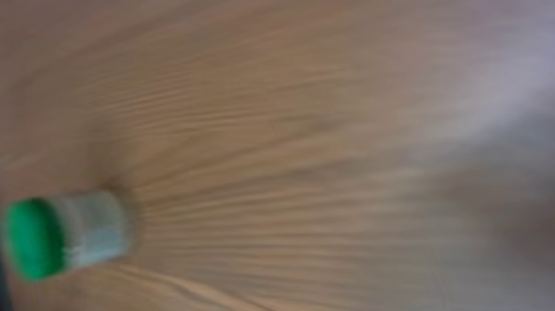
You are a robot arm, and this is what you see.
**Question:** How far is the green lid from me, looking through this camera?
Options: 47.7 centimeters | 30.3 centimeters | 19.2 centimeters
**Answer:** 30.3 centimeters

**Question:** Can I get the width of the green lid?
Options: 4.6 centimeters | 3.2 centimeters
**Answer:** 4.6 centimeters

